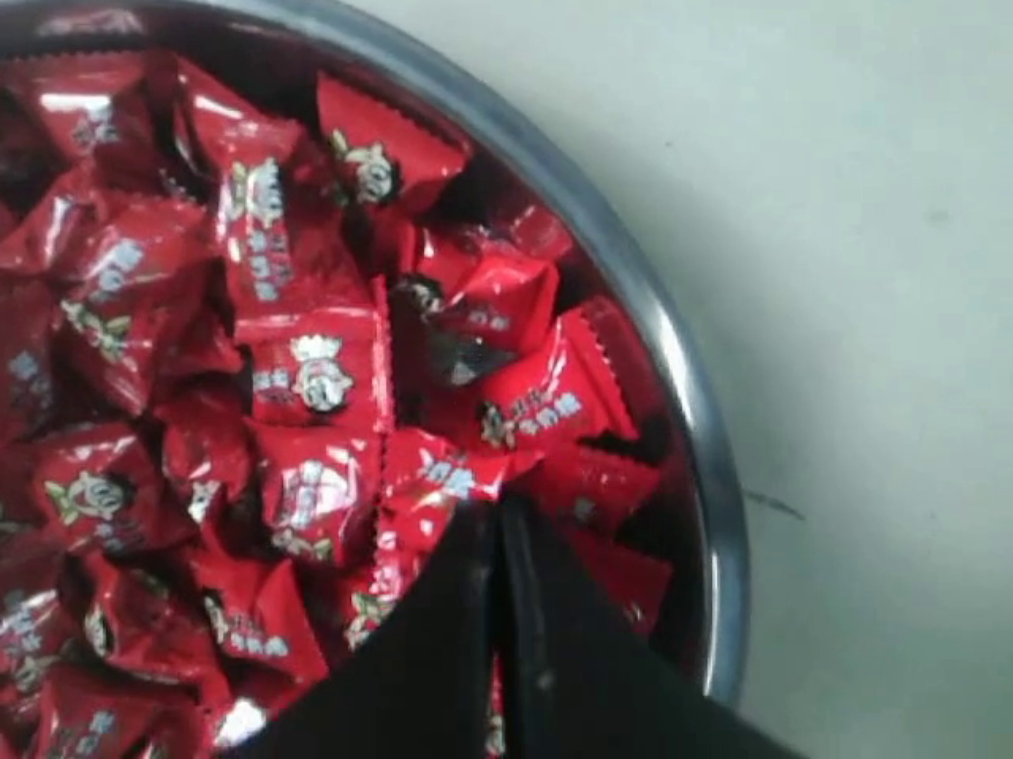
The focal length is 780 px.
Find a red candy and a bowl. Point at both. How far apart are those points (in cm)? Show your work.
Red candy: at (100, 489), depth ~ 15.8 cm
Bowl: at (265, 46), depth ~ 14.1 cm
Difference in the image plane ~ 9.1 cm
Depth difference = 15.8 - 14.1 = 1.7 cm
Total distance = sqrt(difference in the image plane**2 + depth difference**2) = sqrt(9.1**2 + 1.7**2) = 9.3 cm
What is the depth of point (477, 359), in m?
0.164
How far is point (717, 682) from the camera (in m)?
0.141
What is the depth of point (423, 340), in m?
0.158
